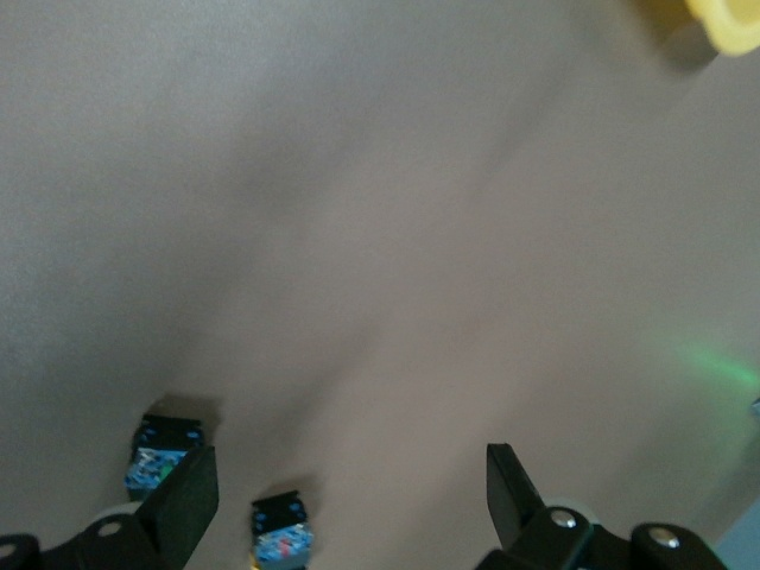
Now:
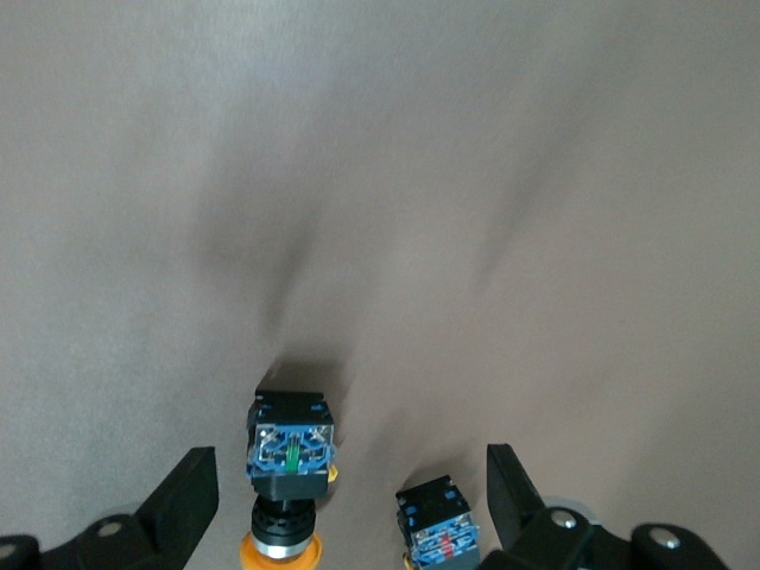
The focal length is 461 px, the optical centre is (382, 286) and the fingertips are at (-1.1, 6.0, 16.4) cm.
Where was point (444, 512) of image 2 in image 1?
[287, 521]
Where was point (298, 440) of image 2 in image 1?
[172, 461]
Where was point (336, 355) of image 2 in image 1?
[217, 392]
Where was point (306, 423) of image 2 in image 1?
[181, 449]
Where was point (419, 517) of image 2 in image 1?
[266, 523]
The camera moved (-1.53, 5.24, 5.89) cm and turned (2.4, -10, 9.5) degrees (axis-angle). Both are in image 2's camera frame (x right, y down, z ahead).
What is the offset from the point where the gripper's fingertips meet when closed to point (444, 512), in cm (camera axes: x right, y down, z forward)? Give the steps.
Same point in image 1: (287, 521)
Lens distortion: small
With the camera's turn undone = (287, 521) rotated by (-2.4, 10, -9.5) degrees = (409, 549)
Shift in y = 549 - 512 = 37 px
Pixels from centre = 549 - 286 = 263 px
Depth = (focal length × move down - pixels from centre × move ahead) / shift = (461 × 5.24 - 263 × 5.89) / 37 = (2415.64 - 1549.07) / 37 = 866.57 / 37 = 23.4 cm
Right of the camera = (x - centre x) × depth / focal length = (444 - 382) × 23.4 / 461 = 3.1 cm
Down from the camera = (y - centre y) × depth / focal length = (512 - 286) × 23.4 / 461 = 11.5 cm
Offset = (right, down, depth) - fingertips = (3.1, 11.5, 23.4) - (-1.1, 6.0, 16.4) = (4.2, 5.5, 7.0) cm
Between the fingers? no
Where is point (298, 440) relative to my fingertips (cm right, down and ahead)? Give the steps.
Same point in image 1: (172, 461)
Lens distortion: small
With the camera's turn undone = (172, 461) rotated by (-2.4, 10, -9.5) degrees = (291, 498)
Shift in y = 498 - 440 = 58 px
Pixels from centre = 498 - 286 = 212 px
Depth = (focal length × move down - pixels from centre × move ahead) / shift = (461 × 5.24 - 212 × 5.89) / 58 = (2415.64 - 1248.68) / 58 = 1166.96 / 58 = 20.1 cm
Right of the camera = (x - centre x) × depth / focal length = (298 - 382) × 20.1 / 461 = -3.7 cm
Down from the camera = (y - centre y) × depth / focal length = (440 - 286) × 20.1 / 461 = 6.7 cm
Offset = (right, down, depth) - fingertips = (-3.7, 6.7, 20.1) - (-1.1, 6.0, 16.4) = (-2.6, 0.7, 3.7) cm
Between the fingers? no
